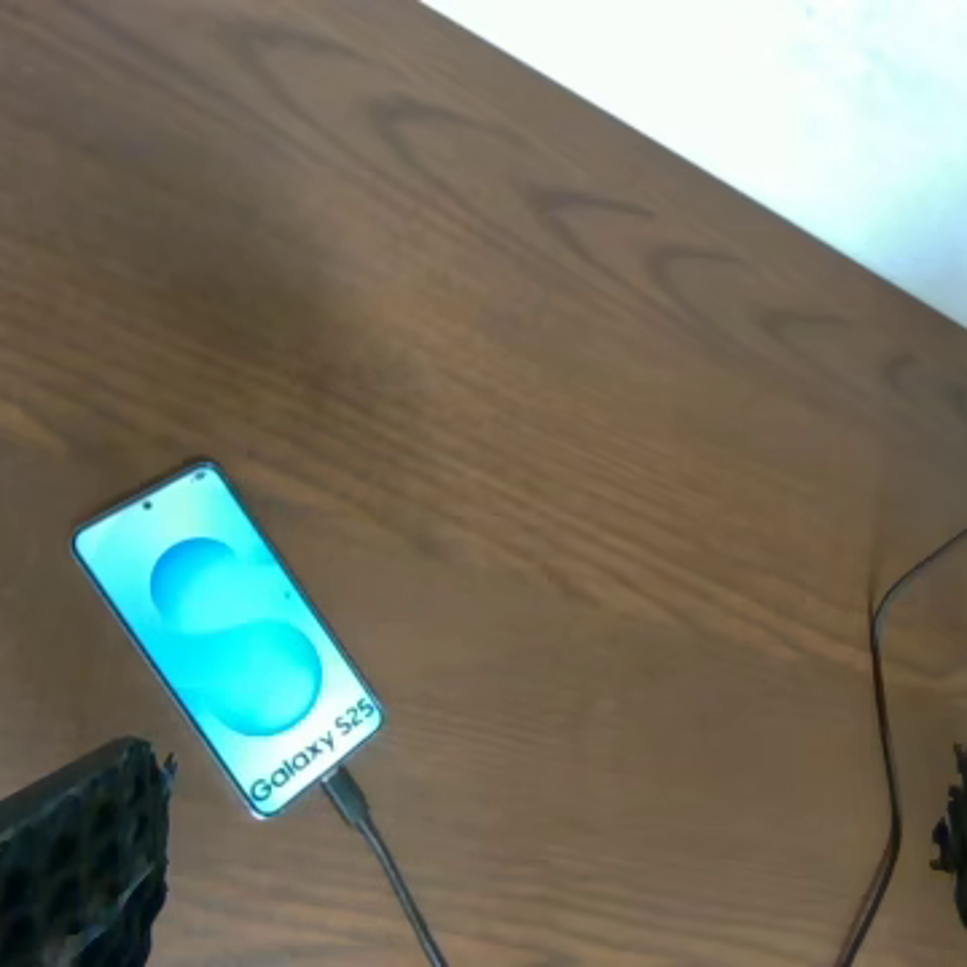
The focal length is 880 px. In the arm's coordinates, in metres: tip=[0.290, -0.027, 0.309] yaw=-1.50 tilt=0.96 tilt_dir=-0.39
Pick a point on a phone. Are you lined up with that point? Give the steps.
Phone: at (186, 568)
Spot straight below the gripper: (120, 807)
Offset right in the picture: about 0.008 m
Offset up in the picture: about 0.097 m
Picture right, in the arm's axes = (cos(yaw), sin(yaw)) = (cos(-1.50), sin(-1.50)) = (0.071, -0.997)
Picture up, in the arm's axes = (-sin(yaw), cos(yaw)) = (0.997, 0.071)
Move = offset right * picture right + offset up * picture up = 0.008 * (0.071, -0.997) + 0.097 * (0.997, 0.071) = (0.097, -0.001) m
Goal = tip + move = (0.290, -0.027) + (0.097, -0.001) = (0.387, -0.028) m
Distance to move = sqrt(0.097^2 + (-0.001)^2) = 0.097 m
Lined up (within 0.02 m)? 0.097 >= 0.02, so no
